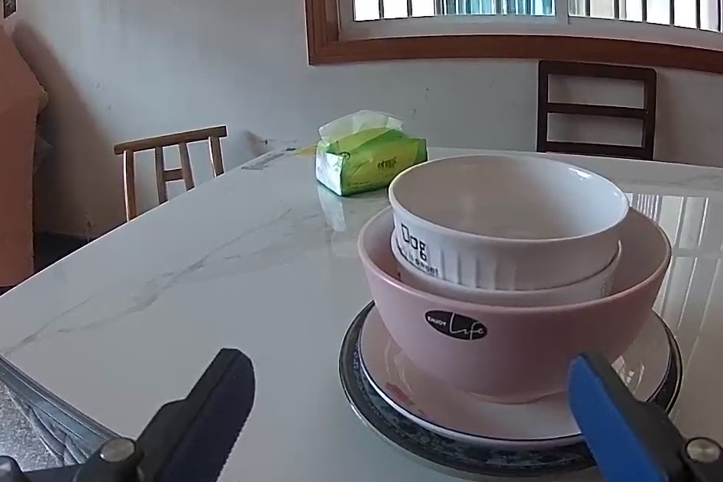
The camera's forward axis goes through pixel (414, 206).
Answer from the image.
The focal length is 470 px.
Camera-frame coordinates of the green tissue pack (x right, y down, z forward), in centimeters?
(-5.9, -9.1, 61.2)
